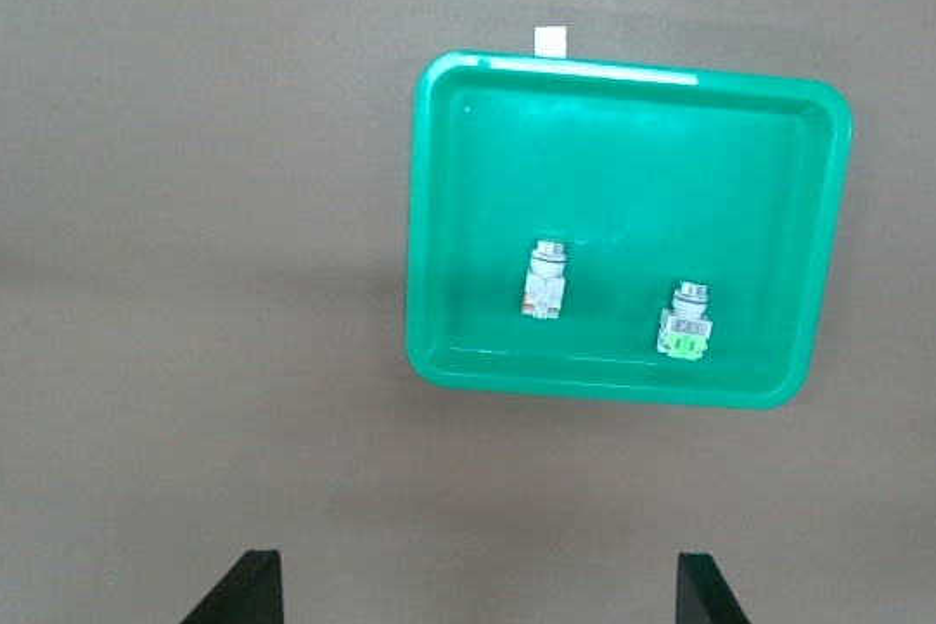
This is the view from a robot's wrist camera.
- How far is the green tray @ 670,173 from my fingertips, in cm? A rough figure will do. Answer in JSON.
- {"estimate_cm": 44}
